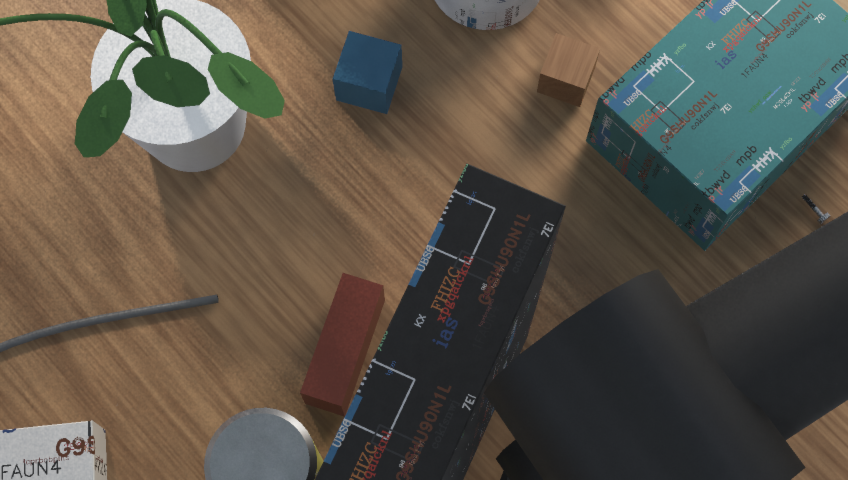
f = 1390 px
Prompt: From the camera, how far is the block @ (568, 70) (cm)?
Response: Roughly 97.5 centimeters.

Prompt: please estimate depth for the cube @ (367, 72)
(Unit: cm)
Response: Roughly 96.9 centimeters.

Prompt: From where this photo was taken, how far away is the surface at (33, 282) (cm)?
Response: Roughly 96.6 centimeters.

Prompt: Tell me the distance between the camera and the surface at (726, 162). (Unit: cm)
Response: Roughly 90.6 centimeters.

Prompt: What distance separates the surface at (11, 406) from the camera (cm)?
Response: Roughly 94.0 centimeters.

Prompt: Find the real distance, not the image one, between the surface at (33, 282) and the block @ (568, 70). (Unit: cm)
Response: Roughly 40.2 centimeters.

